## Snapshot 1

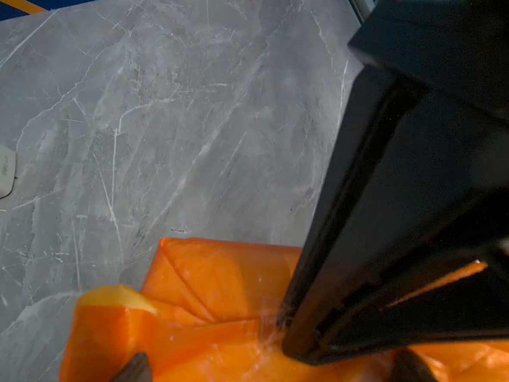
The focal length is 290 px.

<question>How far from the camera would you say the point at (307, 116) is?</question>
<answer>Approx. 30.0 centimetres</answer>
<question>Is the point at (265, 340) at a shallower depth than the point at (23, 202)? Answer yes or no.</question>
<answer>Yes</answer>
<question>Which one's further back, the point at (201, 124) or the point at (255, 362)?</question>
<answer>The point at (201, 124)</answer>
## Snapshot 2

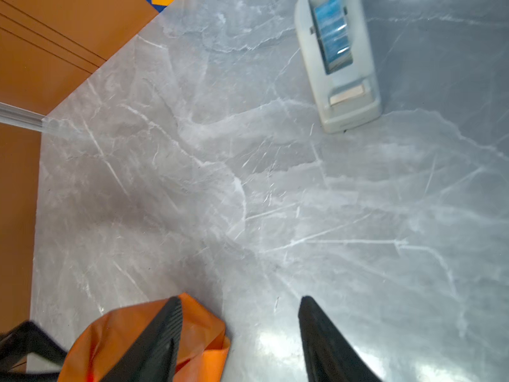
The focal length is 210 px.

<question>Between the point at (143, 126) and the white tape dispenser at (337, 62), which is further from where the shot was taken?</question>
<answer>The point at (143, 126)</answer>
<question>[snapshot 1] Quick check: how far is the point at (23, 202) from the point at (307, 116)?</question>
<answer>Approx. 29.0 centimetres</answer>
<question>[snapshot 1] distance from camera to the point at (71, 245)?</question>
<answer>Approx. 27.0 centimetres</answer>
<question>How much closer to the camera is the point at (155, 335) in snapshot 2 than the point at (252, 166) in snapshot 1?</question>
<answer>21.3 centimetres</answer>
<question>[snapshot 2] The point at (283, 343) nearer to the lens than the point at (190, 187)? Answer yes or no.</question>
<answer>Yes</answer>
